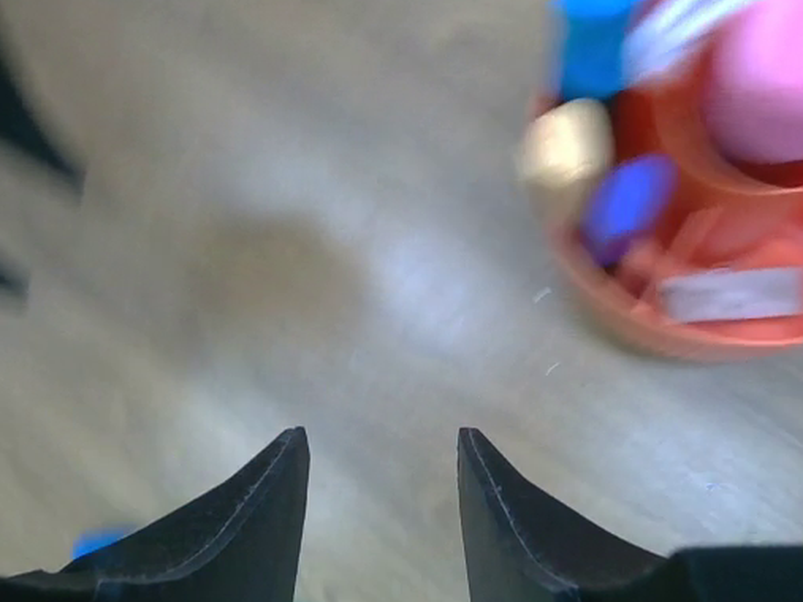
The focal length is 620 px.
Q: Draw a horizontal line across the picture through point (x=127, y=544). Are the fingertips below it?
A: no
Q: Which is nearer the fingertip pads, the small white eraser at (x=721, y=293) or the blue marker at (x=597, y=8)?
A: the blue marker
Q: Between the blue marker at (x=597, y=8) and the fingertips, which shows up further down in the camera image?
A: the fingertips
